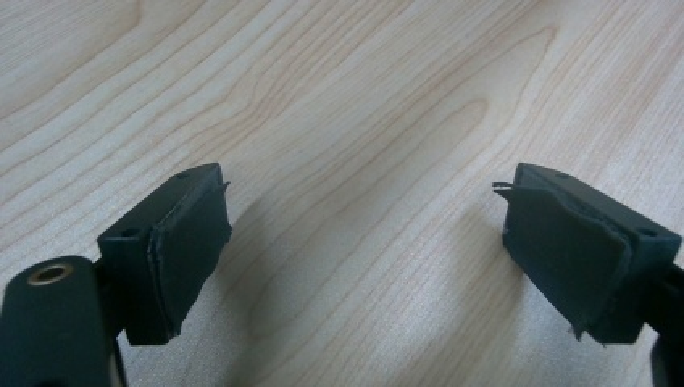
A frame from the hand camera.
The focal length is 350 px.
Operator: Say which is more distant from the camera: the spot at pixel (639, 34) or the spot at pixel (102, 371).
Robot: the spot at pixel (639, 34)
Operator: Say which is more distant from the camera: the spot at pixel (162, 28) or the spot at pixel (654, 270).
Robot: the spot at pixel (162, 28)
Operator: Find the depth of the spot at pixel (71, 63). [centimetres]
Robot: approximately 12.6 centimetres
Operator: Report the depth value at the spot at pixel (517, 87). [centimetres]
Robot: approximately 12.4 centimetres
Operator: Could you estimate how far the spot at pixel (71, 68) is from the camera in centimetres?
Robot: approximately 12.5 centimetres
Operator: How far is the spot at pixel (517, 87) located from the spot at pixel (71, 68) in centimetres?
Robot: approximately 16.0 centimetres
